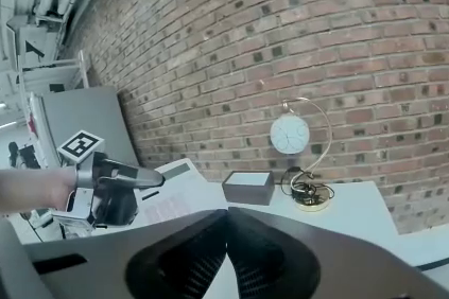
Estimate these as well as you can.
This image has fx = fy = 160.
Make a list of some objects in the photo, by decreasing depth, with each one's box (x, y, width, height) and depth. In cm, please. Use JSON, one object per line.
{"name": "white paper", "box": [226, 172, 44, 14], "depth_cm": 71.3}
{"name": "gray box", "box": [222, 171, 53, 35], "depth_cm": 62.3}
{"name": "white paper", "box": [135, 171, 93, 54], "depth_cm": 25.5}

